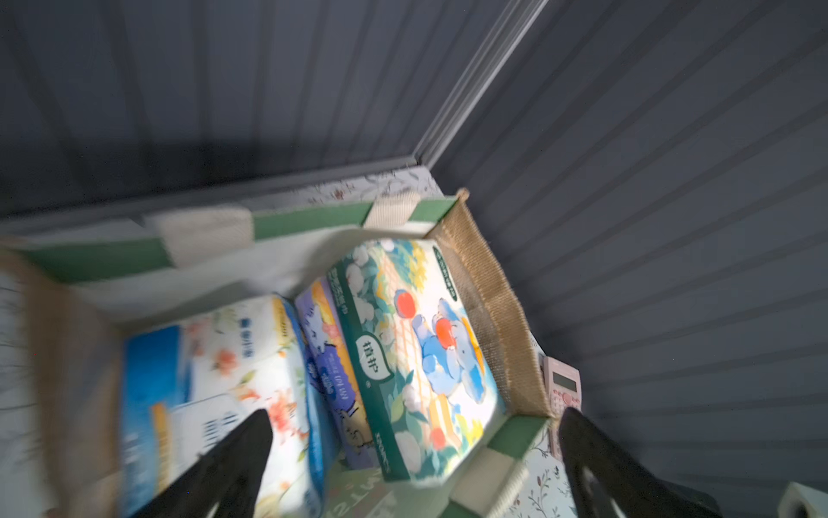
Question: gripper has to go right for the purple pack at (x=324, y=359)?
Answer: No

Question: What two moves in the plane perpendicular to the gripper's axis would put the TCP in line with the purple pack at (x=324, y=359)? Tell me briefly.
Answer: The gripper should go 6.6 centimetres left and 7.3 centimetres down.

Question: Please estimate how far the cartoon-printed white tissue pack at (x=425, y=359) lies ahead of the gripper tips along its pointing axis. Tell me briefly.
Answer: Around 8.2 centimetres forward.

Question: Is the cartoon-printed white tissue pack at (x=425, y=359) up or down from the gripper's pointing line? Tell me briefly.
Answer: Move the gripper down.

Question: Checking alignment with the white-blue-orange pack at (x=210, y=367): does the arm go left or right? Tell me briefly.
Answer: left

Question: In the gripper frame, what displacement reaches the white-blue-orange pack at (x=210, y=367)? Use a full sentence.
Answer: The gripper should go 11.5 centimetres left, 3.8 centimetres down and 5.8 centimetres forward.

